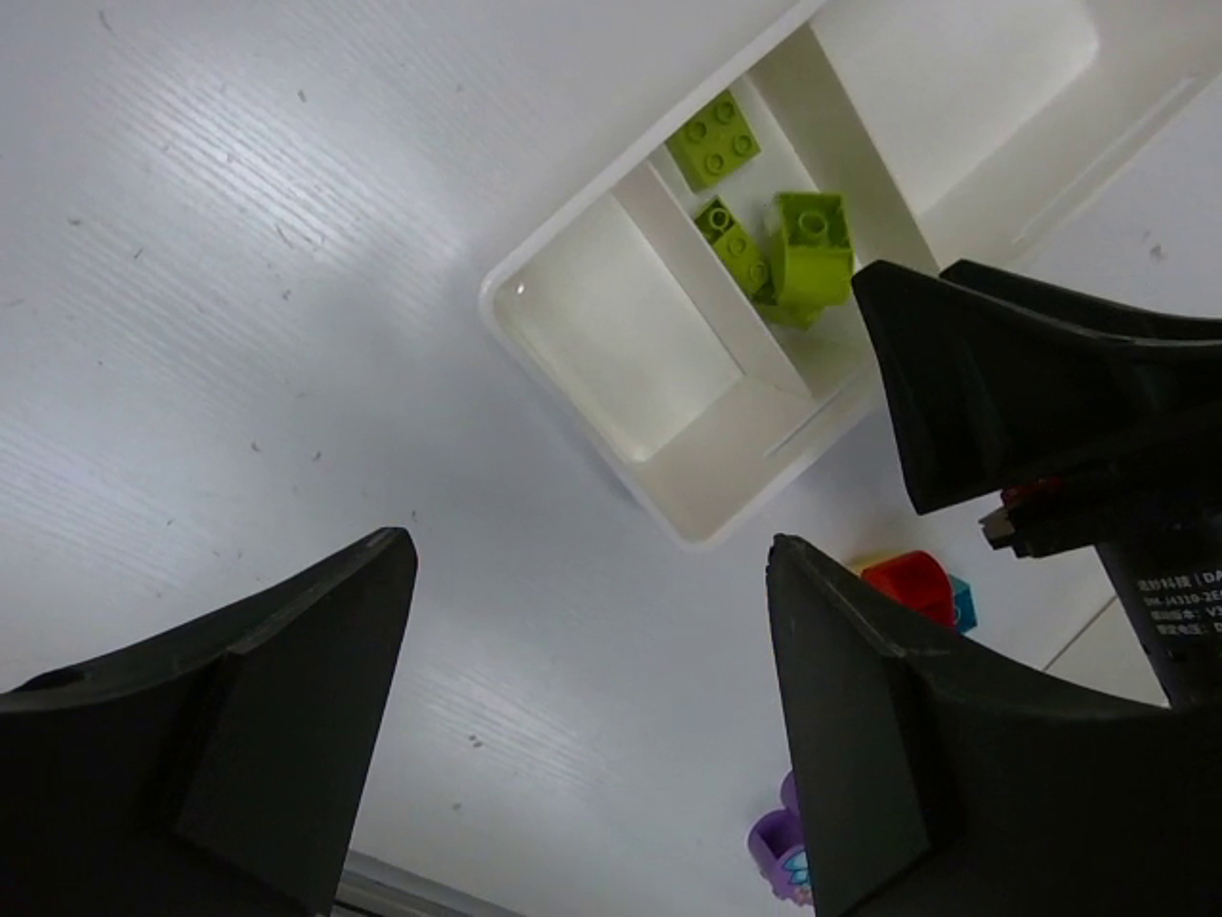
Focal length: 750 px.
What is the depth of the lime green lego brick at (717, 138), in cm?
32.9
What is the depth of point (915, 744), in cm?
7.3
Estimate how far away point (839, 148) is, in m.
0.338
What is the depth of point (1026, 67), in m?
0.400
